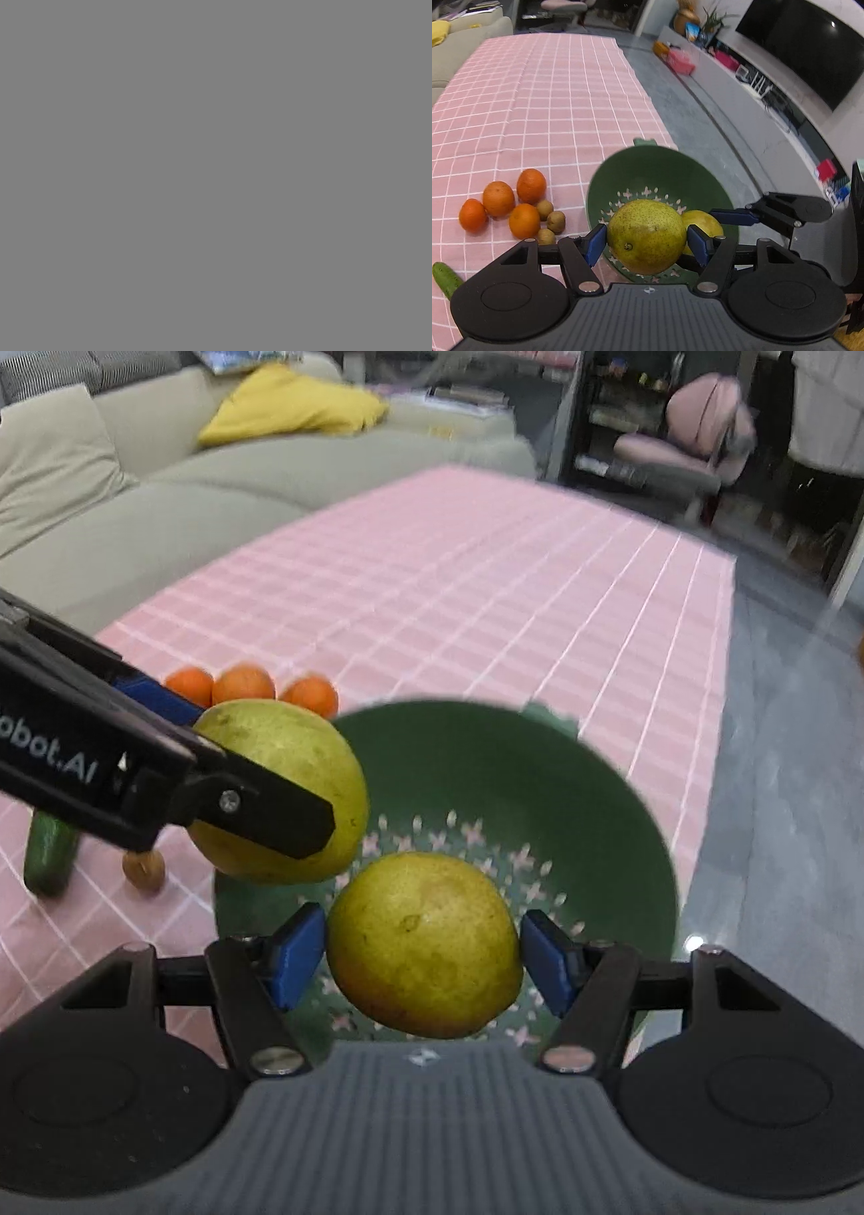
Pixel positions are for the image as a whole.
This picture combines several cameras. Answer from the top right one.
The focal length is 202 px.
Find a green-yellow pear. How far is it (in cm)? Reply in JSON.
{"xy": [645, 240], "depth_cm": 12.3}
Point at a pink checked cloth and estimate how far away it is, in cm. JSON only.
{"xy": [540, 108], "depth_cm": 35.3}
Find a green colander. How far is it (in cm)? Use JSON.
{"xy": [648, 167], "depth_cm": 28.9}
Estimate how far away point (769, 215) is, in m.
0.17
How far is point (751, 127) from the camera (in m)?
1.38
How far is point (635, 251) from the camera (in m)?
0.12
